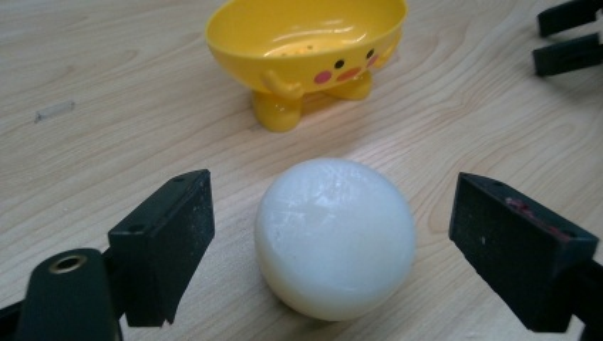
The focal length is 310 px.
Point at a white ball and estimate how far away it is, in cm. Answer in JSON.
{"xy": [334, 237], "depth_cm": 11.3}
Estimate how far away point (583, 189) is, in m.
0.188
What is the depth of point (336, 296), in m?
0.107
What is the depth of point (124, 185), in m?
0.161
